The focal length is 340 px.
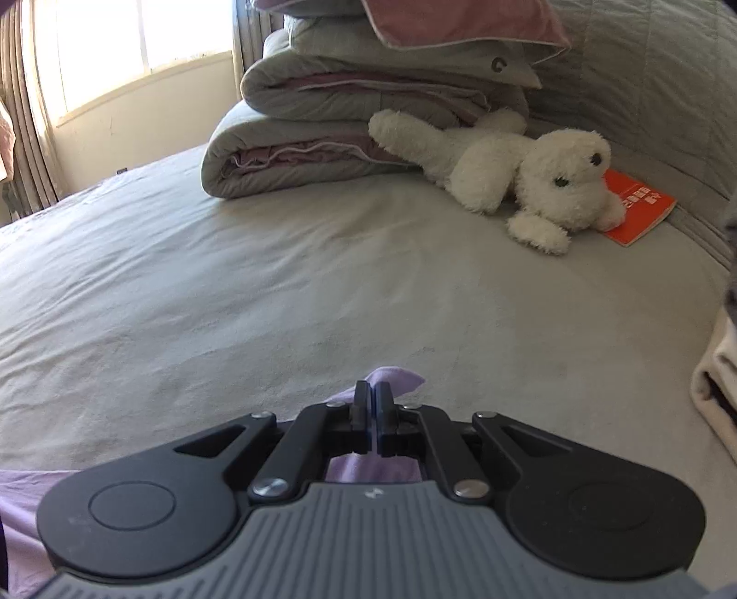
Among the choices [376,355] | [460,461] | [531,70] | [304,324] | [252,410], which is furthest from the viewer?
[531,70]

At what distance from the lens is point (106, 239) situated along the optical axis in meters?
0.473

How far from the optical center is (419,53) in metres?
0.376

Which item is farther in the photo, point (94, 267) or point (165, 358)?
point (94, 267)

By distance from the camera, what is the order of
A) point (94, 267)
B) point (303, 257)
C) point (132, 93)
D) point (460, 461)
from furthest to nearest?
point (132, 93) > point (94, 267) > point (303, 257) > point (460, 461)

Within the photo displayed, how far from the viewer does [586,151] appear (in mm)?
283

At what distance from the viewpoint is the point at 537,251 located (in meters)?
0.310

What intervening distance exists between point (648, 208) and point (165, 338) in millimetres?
579

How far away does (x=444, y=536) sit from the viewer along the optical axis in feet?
0.144

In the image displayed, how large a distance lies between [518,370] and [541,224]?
18.3 centimetres

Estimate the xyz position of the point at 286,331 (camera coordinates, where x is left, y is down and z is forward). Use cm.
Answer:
(6.6, 1.9, 25.9)

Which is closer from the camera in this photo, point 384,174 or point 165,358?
point 165,358

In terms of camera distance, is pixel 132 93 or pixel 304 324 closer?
pixel 304 324

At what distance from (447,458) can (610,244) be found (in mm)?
376

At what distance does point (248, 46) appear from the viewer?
151.8 cm

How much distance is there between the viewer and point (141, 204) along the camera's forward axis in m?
0.596

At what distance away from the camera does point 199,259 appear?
0.364m

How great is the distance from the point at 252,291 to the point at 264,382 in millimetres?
109

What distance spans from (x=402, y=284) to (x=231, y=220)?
28.7 cm

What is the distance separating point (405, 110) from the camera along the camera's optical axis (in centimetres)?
47.7

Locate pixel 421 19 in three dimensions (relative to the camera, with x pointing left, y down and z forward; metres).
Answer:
(-0.057, -0.329, 0.287)

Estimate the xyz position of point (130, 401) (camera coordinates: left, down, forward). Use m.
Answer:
(0.186, 0.073, 0.209)

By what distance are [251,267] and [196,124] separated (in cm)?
214.2
